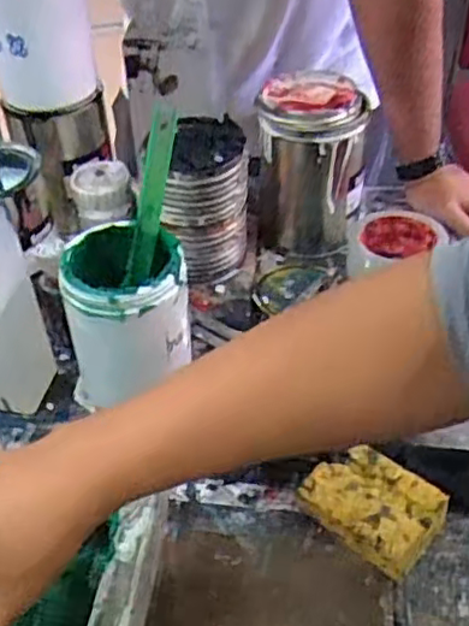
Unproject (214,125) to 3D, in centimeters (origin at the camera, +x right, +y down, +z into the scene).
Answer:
(-2.1, -17.8, 73.2)

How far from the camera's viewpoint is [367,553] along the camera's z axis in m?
0.535

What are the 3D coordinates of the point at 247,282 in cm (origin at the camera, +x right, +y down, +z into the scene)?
(1.1, -3.0, 77.5)

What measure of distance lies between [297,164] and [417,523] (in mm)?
397

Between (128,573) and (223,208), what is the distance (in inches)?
15.52

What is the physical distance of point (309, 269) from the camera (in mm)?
805

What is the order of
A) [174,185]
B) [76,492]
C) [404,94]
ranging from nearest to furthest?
[76,492], [174,185], [404,94]

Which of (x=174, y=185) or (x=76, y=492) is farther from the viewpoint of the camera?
(x=174, y=185)

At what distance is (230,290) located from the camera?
763mm

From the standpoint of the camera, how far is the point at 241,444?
359mm

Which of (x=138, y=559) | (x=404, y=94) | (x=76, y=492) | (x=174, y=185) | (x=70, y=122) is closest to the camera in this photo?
(x=76, y=492)

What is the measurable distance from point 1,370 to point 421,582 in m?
0.373

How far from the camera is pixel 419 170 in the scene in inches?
34.67

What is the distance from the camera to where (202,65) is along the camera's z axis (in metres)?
0.784

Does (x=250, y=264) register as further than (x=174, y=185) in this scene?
Yes

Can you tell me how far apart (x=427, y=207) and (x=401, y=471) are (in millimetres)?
414

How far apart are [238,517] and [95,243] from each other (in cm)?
24.8

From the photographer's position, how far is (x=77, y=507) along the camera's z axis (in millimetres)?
343

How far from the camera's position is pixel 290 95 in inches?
30.41

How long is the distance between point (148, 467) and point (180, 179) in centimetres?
39.8

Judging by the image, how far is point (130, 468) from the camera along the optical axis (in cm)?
34.5

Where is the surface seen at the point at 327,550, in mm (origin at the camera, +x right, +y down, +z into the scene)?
(72, 185, 563)
